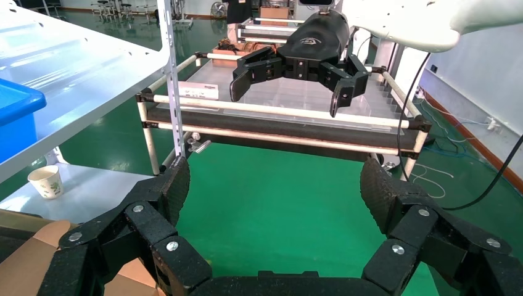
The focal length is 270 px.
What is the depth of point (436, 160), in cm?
216.7
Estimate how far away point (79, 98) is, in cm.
44.6
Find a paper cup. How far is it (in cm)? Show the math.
Position in the image: (44, 179)
Edge pixels: (41, 168), (49, 199)
Apparent size = sqrt((49 - 41)^2 + (199 - 168)^2) = 32 px
True size: about 9.1 cm
Distance from the camera = focal length * true size / apparent size = 270 * 9.1 / 32 = 76.8 cm
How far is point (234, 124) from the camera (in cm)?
101.2
